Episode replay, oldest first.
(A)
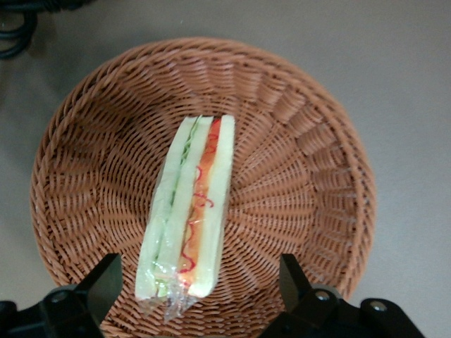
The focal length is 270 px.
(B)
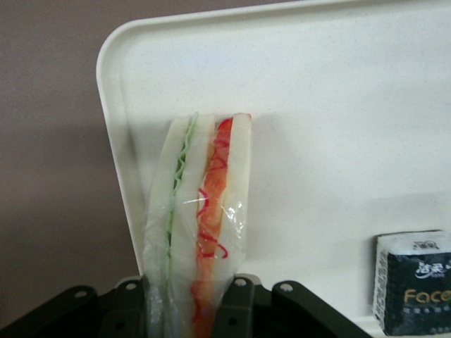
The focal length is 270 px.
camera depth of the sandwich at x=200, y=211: 0.120 metres
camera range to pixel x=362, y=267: 0.218 metres
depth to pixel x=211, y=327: 0.105 metres
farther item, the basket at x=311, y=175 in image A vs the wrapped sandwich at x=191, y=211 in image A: The basket
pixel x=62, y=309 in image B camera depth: 0.096 metres
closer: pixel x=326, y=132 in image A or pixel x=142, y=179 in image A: Pixel x=326, y=132 in image A
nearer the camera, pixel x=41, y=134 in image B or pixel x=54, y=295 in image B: Pixel x=41, y=134 in image B
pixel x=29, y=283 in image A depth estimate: 0.310 metres
